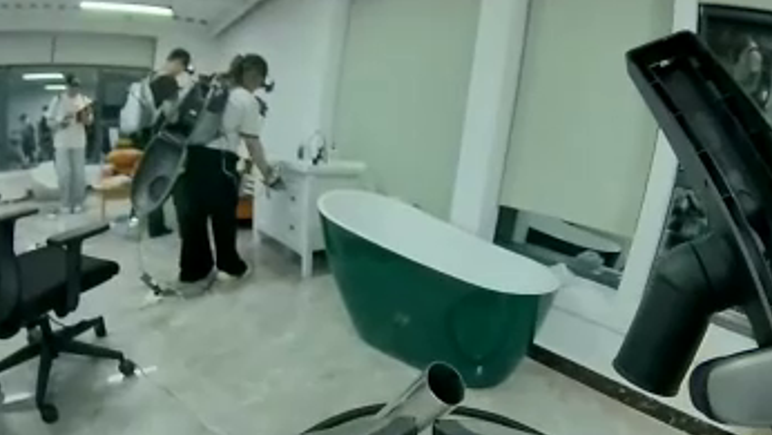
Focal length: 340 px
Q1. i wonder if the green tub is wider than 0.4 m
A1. yes

